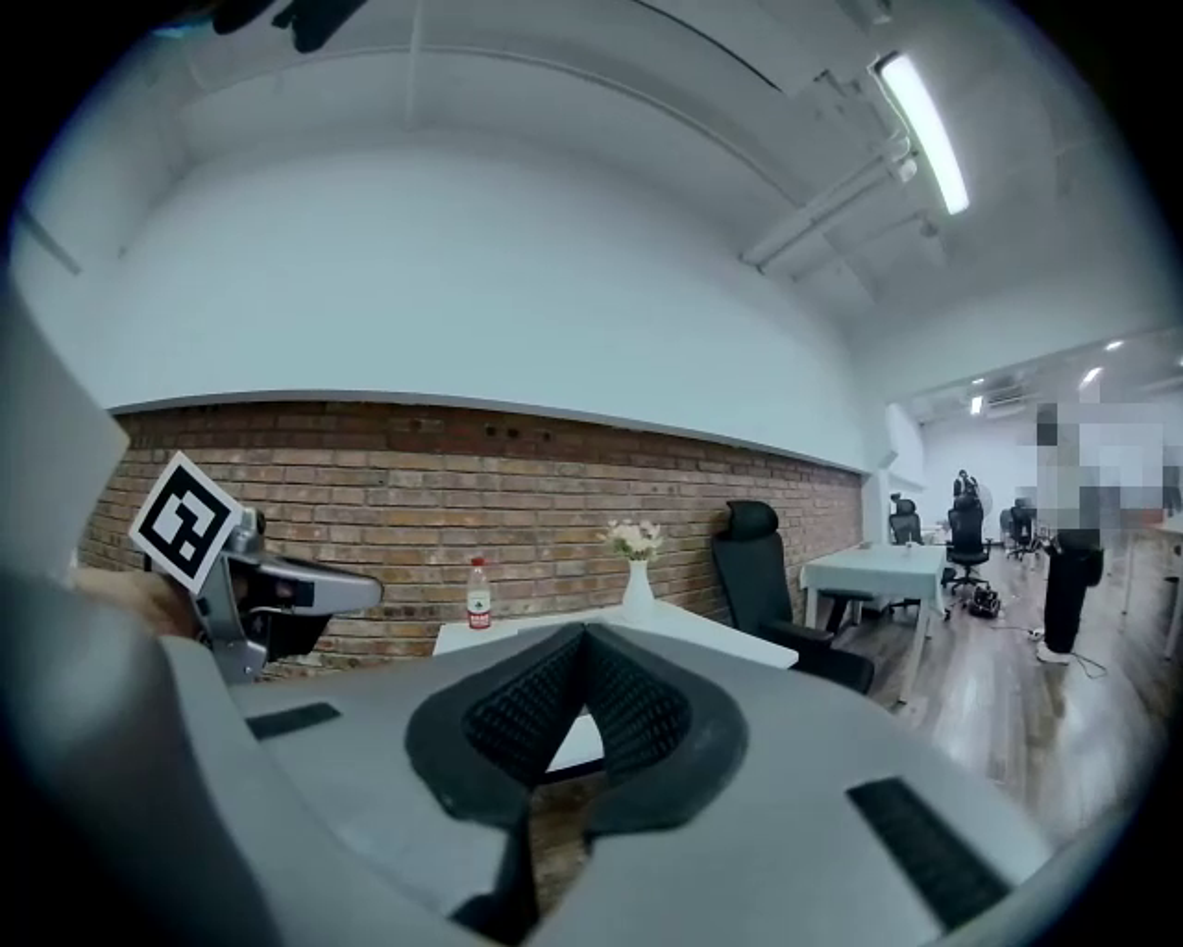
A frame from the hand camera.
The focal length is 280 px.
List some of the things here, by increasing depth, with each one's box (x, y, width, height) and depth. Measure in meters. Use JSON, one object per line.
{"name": "white desk", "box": [433, 601, 366, 172], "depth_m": 0.530}
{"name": "plastic bottle", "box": [468, 557, 24, 74], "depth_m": 0.672}
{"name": "white flower vase", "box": [623, 560, 31, 61], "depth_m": 0.798}
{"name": "flower bouquet", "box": [604, 520, 58, 103], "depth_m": 0.807}
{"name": "black office chair", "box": [712, 501, 162, 193], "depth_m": 1.091}

